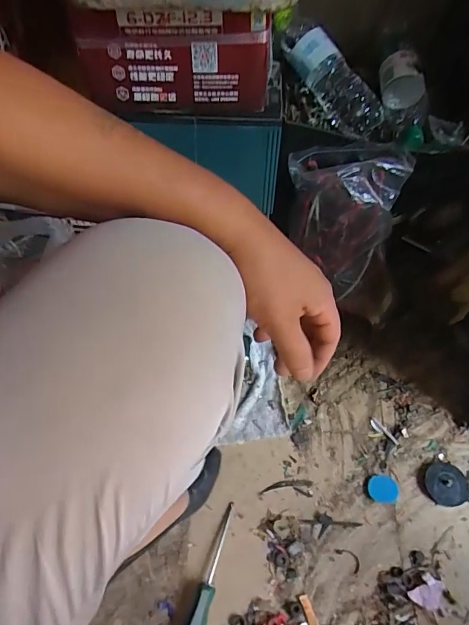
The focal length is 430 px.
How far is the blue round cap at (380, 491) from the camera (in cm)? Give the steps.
Edge pixels: (366, 489), (399, 489)
Physical span ≈ 4.6 cm
Apparent span = 399 - 366 = 33 px
Distance from the camera = focal length * physical span / apparent span = 430 * 4.6 / 33 = 59.9 cm
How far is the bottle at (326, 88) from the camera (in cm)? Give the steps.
Edge pixels: (288, 28), (371, 133)
Physical span ≈ 21.2 cm
Apparent span = sqrt((371 - 288)^2 + (133 - 28)^2) = 134 px
Distance from the camera = focal length * physical span / apparent span = 430 * 21.2 / 134 = 68.0 cm
